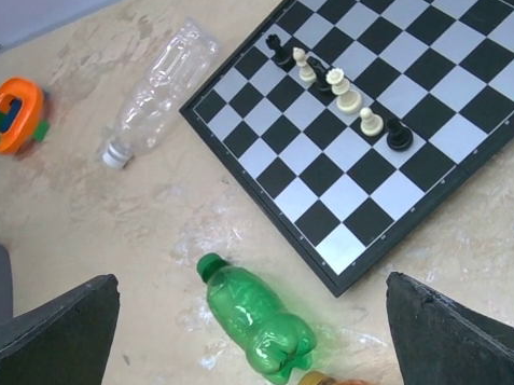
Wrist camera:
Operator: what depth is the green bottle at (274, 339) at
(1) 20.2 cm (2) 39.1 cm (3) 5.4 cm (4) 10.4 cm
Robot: 2
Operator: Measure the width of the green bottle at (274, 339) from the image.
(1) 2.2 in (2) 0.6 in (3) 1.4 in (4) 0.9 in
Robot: 1
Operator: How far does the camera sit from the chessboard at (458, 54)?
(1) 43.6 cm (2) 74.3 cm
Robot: 1
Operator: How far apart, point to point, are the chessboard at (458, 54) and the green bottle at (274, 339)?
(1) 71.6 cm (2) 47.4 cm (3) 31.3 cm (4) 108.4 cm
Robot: 3
